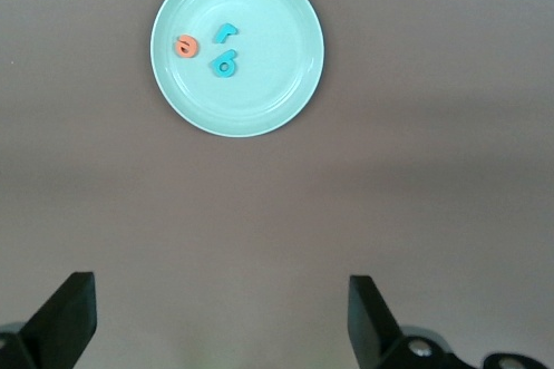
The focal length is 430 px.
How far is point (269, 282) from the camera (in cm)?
60.0
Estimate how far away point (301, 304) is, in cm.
60.8
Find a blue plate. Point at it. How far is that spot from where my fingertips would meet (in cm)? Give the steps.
Where the fingertips would meet: at (226, 284), depth ≈ 16.4 cm
Blue plate: at (275, 65), depth ≈ 51.6 cm
Ahead = object depth - fingertip depth = 51.6 - 16.4 = 35.2 cm
Right of the fingertips ≈ 3.6 cm
Down from the fingertips ≈ -13.4 cm
Distance = √(ahead² + right² + down²) = √(35.2² + 3.6² + (-13.4)²) = 37.8 cm
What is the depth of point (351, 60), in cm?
51.7
